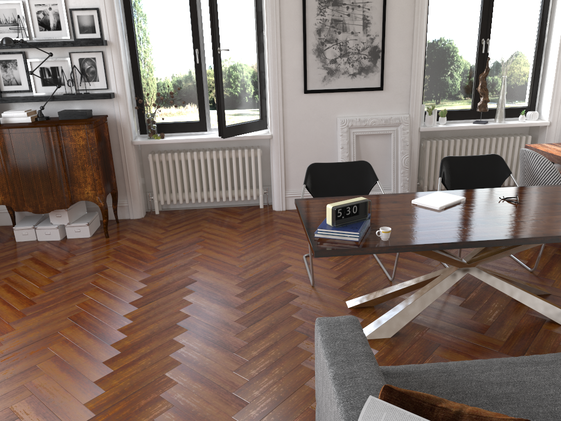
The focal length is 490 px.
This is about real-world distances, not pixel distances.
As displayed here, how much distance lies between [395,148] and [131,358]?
377cm

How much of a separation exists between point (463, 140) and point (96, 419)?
4.96 meters

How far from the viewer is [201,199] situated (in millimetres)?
5871

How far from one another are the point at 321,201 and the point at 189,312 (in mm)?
1259

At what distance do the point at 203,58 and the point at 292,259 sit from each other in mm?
2583

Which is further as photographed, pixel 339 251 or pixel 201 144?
pixel 201 144

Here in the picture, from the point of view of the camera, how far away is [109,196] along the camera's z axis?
5573 mm

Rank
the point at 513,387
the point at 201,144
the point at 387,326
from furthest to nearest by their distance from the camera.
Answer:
the point at 201,144, the point at 387,326, the point at 513,387

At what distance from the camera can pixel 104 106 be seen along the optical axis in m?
5.25

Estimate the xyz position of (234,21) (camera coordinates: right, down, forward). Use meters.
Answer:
(-0.47, -2.06, 5.02)

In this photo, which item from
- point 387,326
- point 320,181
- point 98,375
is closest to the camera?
point 98,375

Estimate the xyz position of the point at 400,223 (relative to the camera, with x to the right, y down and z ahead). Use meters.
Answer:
(0.75, 0.01, 3.02)

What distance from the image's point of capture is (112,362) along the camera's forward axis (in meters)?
3.01

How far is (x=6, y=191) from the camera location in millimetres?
4826

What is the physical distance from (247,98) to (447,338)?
3403 millimetres

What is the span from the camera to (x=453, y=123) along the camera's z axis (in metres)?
5.78

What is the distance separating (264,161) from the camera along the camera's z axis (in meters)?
5.97

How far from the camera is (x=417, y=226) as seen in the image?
9.73ft

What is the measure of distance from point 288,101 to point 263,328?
2.92 metres

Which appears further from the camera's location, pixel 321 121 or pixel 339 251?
pixel 321 121

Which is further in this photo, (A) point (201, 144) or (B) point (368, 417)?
(A) point (201, 144)

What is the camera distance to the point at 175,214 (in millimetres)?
5762

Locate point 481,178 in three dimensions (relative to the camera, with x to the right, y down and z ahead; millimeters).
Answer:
(1765, -374, 4259)
